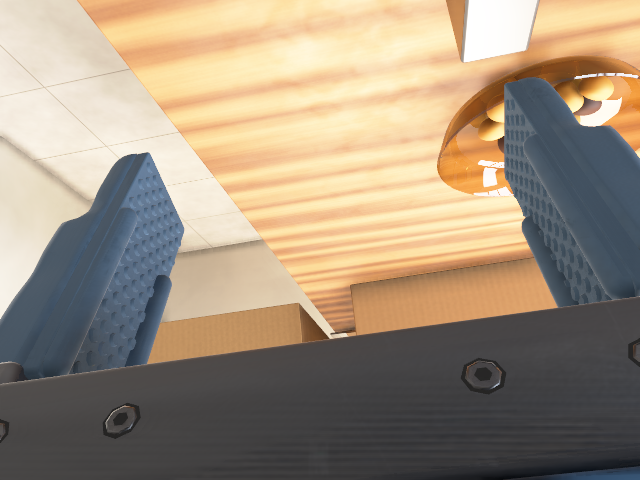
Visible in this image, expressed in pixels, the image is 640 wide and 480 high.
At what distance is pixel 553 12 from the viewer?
37.3 cm

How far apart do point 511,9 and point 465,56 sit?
2.9 cm

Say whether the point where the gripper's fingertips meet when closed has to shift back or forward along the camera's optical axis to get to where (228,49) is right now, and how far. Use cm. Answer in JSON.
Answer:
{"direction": "forward", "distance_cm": 22.4}

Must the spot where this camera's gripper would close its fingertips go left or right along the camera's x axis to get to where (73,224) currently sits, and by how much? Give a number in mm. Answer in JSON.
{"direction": "left", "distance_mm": 59}

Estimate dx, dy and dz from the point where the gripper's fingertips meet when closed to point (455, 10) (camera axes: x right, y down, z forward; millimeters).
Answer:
(57, -79, 85)

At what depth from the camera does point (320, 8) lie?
0.350m

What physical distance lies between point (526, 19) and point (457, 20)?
0.029 meters

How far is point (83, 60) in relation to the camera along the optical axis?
1.364 meters

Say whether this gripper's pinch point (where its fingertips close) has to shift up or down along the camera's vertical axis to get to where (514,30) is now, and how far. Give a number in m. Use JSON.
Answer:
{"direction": "up", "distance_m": 0.067}

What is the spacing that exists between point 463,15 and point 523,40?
0.033 metres

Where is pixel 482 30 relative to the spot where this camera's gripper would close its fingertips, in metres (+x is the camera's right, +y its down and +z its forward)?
(0.065, -0.066, 0.075)

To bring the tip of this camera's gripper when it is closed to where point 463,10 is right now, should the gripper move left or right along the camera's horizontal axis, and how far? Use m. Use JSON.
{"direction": "right", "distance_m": 0.055}

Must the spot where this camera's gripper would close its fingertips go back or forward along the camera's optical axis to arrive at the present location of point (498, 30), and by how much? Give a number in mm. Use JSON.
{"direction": "forward", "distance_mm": 76}

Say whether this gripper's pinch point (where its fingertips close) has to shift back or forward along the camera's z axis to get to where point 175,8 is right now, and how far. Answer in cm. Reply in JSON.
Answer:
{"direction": "forward", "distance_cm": 18.7}

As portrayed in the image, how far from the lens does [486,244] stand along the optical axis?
78.6cm

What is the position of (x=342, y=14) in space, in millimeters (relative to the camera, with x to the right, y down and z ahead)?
(15, -148, 356)

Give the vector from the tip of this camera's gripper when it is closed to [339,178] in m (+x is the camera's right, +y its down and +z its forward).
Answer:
(0.018, -0.042, 0.409)

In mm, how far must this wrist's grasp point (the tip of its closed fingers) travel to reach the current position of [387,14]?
248

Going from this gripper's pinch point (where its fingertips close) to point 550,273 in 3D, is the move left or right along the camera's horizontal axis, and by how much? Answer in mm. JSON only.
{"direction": "right", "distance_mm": 46}

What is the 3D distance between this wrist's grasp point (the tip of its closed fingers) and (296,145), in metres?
0.351
